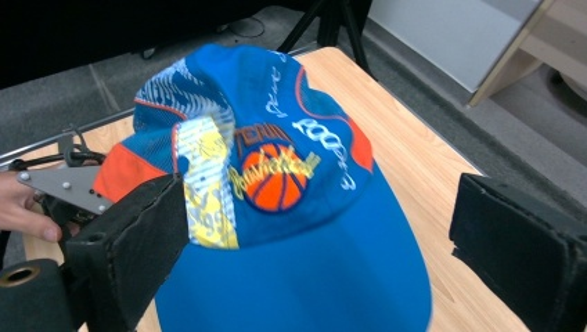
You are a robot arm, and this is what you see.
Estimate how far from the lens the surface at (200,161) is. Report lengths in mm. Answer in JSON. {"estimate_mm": 161}
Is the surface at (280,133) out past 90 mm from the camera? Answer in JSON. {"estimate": true}
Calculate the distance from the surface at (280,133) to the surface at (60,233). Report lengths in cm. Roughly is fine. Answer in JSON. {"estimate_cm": 28}
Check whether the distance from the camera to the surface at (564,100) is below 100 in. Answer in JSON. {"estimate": true}
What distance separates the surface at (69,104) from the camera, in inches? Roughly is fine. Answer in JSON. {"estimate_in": 52}
